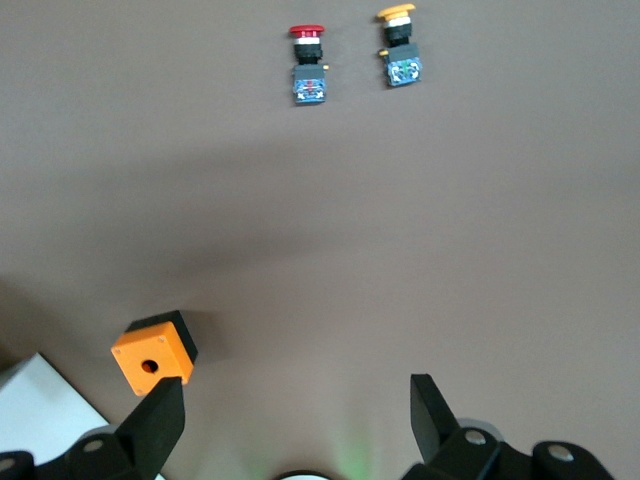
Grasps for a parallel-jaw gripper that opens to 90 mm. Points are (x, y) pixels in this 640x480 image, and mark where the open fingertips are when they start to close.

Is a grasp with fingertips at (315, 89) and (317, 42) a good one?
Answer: No

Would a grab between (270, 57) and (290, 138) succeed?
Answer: No

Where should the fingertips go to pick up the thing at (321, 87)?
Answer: [[284, 67], [335, 65]]

